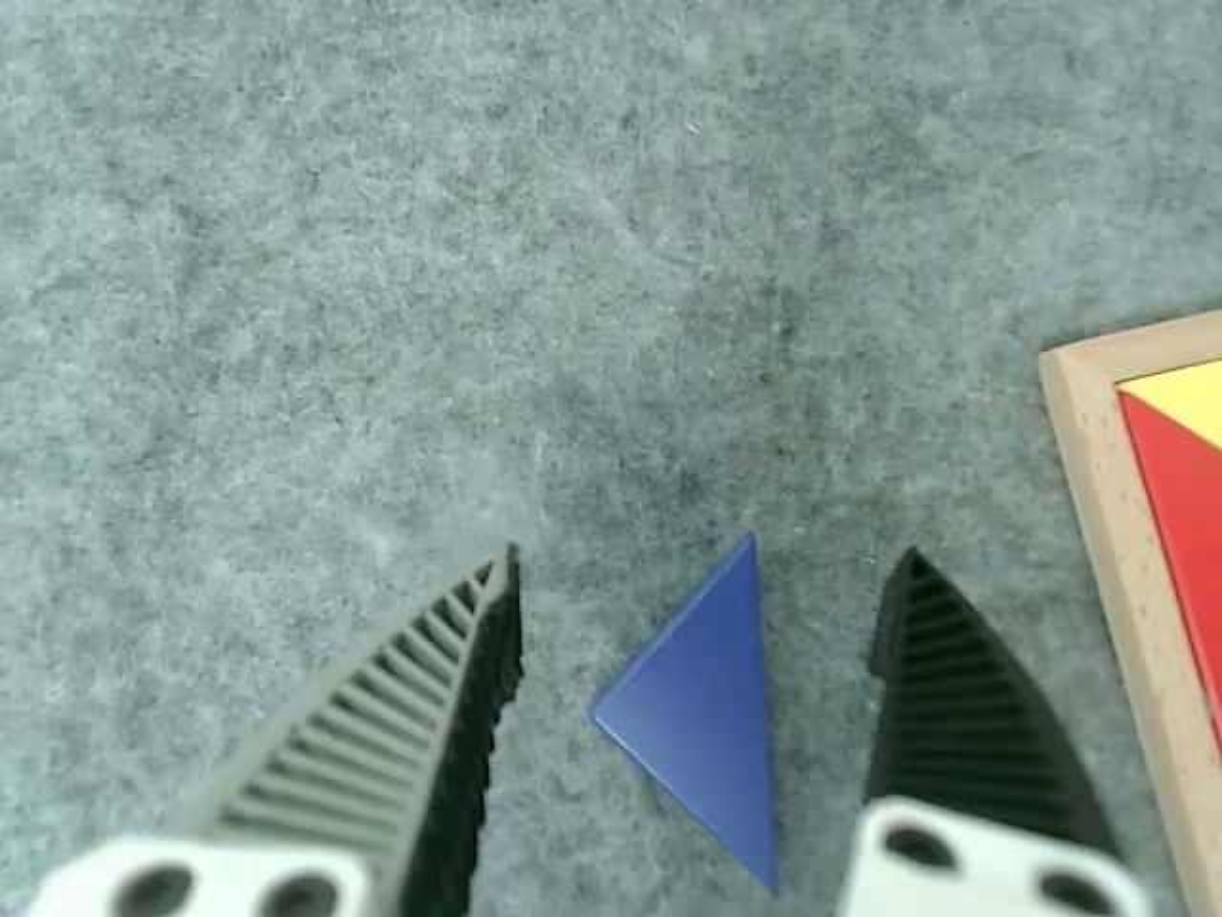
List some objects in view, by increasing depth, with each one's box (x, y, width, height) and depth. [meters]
blue triangle block: [592, 535, 187, 359]; 0.165 m
red puzzle piece: [1119, 394, 103, 353]; 0.173 m
wooden puzzle tray: [1041, 311, 181, 606]; 0.174 m
yellow puzzle piece: [1119, 361, 103, 88]; 0.175 m

